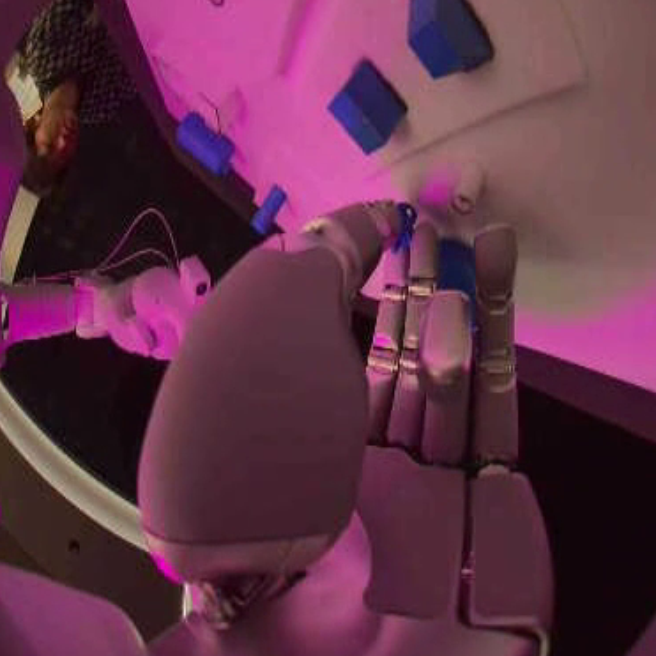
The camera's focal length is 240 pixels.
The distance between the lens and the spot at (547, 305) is 10.0 centimetres.
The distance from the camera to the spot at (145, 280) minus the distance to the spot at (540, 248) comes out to 19.7 centimetres.
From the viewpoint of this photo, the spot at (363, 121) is 6.5 centimetres away.
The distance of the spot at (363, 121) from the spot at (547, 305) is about 12.7 centimetres.
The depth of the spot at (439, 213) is 11.3 centimetres.
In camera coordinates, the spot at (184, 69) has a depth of 10.8 centimetres.
